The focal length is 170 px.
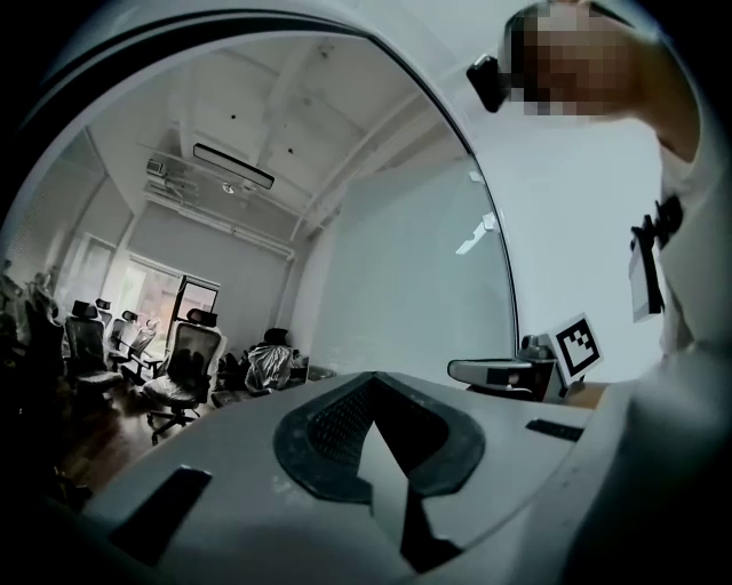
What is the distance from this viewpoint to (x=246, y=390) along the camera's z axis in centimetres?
144.1

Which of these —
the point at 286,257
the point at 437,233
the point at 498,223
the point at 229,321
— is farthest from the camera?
the point at 286,257

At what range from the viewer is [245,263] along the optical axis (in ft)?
9.92

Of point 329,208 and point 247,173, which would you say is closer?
point 247,173

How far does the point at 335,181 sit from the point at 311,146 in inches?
25.56

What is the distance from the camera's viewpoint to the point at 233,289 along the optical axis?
2.83 meters

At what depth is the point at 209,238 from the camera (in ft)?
8.59

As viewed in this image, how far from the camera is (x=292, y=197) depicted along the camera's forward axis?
117.78 inches

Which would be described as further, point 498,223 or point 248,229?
point 248,229

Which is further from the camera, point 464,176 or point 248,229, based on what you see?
point 248,229

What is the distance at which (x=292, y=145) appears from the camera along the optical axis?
6.621 ft

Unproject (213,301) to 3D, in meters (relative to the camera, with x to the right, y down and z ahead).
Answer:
(-2.923, 0.200, 2.632)

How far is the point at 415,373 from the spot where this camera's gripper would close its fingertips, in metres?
0.68

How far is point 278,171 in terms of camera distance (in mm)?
2455

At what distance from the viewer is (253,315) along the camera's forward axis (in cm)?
296.7

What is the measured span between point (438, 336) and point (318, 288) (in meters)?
2.31

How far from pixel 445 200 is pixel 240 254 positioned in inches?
144.47

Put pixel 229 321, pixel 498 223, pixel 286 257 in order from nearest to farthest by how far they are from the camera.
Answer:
1. pixel 498 223
2. pixel 229 321
3. pixel 286 257

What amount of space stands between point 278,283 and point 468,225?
11.578 ft

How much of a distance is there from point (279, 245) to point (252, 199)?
46.27 inches

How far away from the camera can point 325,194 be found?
277.3 cm

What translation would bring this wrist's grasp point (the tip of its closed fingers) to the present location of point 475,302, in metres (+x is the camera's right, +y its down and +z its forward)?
(0.426, -0.006, 0.522)

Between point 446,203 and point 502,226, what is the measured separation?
1.136 ft

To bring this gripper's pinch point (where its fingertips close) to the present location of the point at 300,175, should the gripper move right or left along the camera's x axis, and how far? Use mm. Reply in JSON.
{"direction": "left", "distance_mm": 1166}

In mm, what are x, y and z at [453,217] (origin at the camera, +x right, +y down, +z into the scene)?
(453, -386, 818)

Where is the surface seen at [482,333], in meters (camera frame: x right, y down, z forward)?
(0.434, 0.162, 0.577)

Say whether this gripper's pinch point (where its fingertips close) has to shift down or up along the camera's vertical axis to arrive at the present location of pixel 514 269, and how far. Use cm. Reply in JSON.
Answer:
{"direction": "up", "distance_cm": 14.0}
